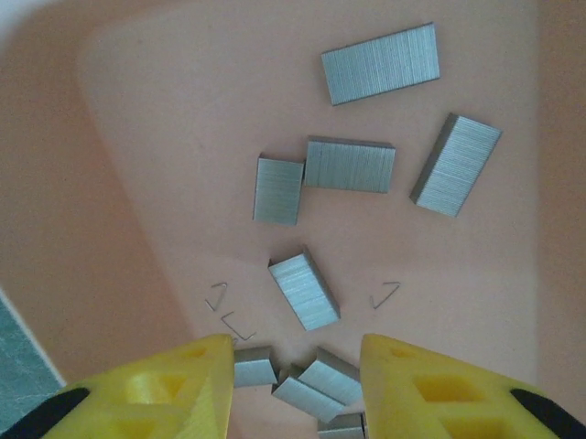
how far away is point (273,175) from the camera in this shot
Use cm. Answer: Around 9.7 centimetres.
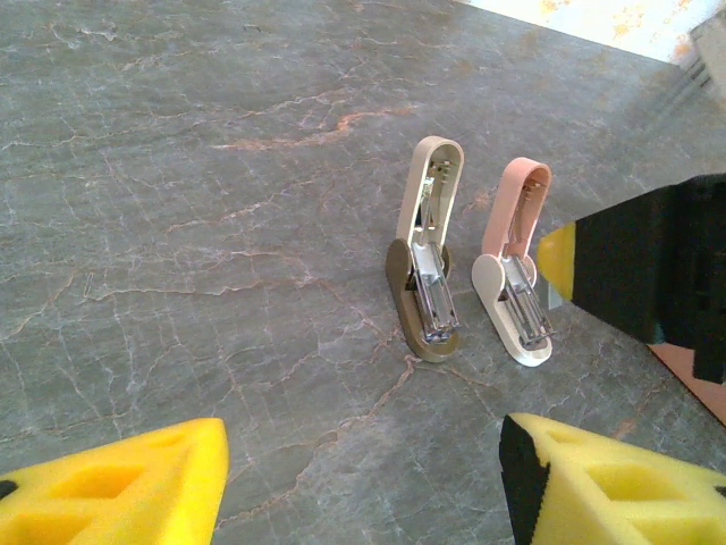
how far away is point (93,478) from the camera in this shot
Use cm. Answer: Around 7.2 centimetres.
